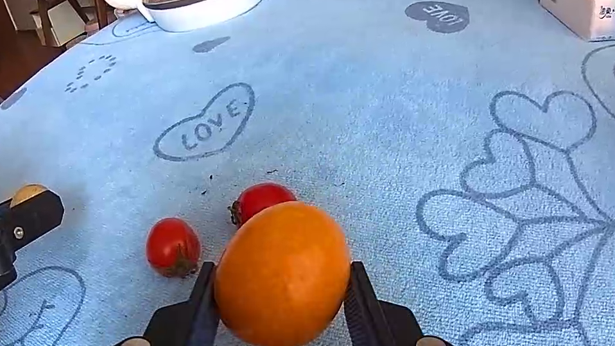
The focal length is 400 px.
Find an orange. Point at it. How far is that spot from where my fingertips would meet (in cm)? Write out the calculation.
Where the fingertips would meet: pixel (282, 283), depth: about 12.9 cm
Orange: pixel (284, 276), depth: about 9.8 cm
Forward = object depth - fingertip depth = 9.8 - 12.9 = -3.1 cm
Right of the fingertips: about 0.0 cm
Down from the fingertips: about -1.0 cm
Distance = sqrt(forward^2 + right^2 + down^2) = sqrt((-3.1)^2 + 0.0^2 + (-1.0)^2) = 3.3 cm
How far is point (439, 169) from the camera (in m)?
0.197
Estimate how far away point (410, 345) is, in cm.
7.7
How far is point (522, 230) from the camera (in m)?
0.158
